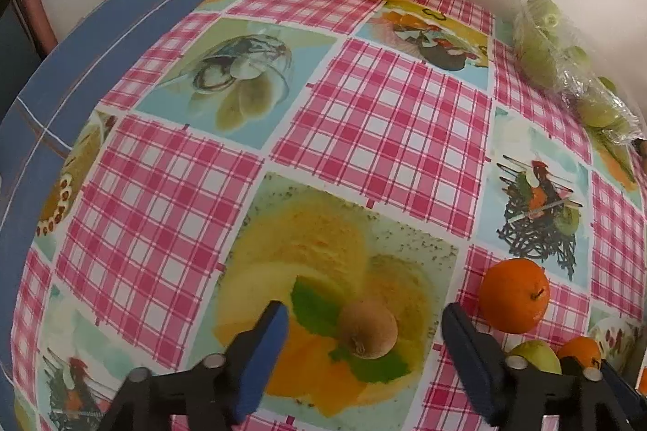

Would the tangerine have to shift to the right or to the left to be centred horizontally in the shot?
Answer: left
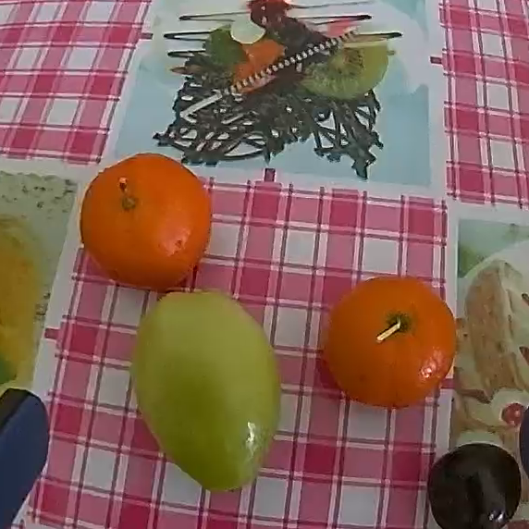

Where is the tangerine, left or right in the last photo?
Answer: left
